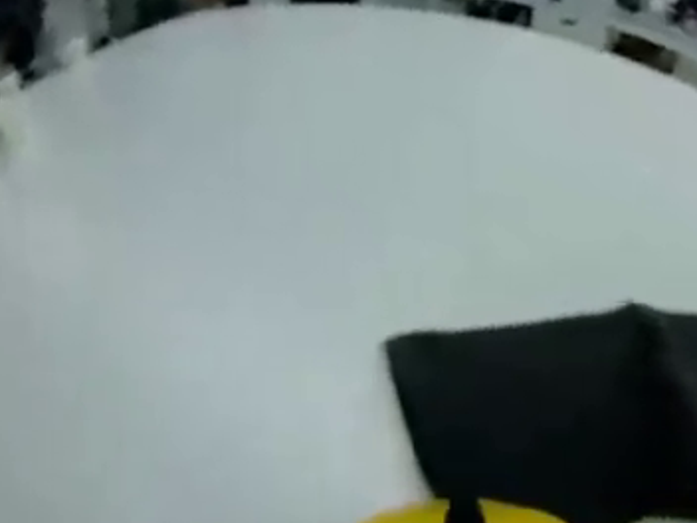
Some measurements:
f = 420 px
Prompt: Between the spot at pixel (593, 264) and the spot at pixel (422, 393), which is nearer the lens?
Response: the spot at pixel (422, 393)

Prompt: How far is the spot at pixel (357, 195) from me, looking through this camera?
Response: around 253 millimetres

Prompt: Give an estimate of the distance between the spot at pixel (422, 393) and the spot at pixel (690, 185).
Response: around 316 millimetres

